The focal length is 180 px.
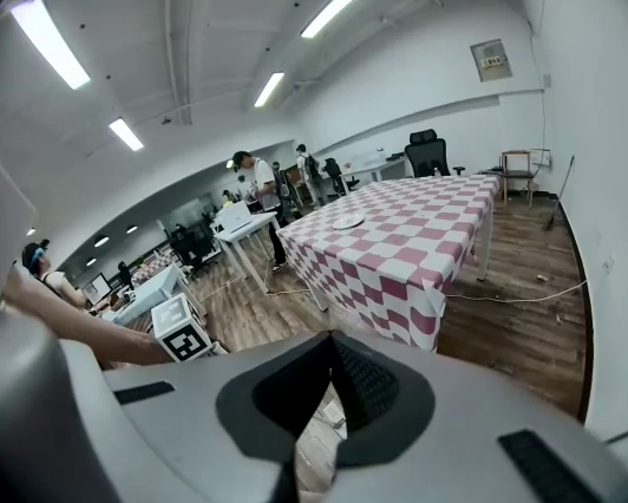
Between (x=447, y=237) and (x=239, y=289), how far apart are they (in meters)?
2.430

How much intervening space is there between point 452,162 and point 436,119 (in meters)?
0.740

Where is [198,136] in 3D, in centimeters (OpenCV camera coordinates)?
(-284.5, -272.3, 349.6)

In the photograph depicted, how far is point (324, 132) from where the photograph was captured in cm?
392.5

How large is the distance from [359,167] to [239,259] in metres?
2.972

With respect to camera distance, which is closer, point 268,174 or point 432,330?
point 432,330

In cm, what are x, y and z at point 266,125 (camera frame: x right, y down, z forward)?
(-135.8, -336.6, 416.1)

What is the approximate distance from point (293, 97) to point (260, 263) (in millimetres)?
4512

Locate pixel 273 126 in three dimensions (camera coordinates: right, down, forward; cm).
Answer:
(-118.3, -339.2, 425.7)

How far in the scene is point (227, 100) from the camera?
329.7 cm

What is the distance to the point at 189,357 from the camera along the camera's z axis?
236 millimetres

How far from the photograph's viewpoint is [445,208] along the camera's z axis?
0.580 m

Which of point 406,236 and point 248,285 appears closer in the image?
point 406,236

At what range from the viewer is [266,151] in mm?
4867

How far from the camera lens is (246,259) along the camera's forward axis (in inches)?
72.31

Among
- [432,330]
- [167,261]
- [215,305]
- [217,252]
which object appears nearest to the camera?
[432,330]

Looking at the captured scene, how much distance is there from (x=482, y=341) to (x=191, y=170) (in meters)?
5.460

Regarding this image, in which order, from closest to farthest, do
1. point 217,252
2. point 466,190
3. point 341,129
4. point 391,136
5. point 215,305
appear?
1. point 466,190
2. point 215,305
3. point 391,136
4. point 341,129
5. point 217,252

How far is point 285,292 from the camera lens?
74.32 inches

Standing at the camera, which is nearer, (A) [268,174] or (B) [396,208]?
(B) [396,208]

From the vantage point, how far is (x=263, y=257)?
9.931 feet

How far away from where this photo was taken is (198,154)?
363.4 cm

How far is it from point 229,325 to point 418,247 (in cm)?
190.7
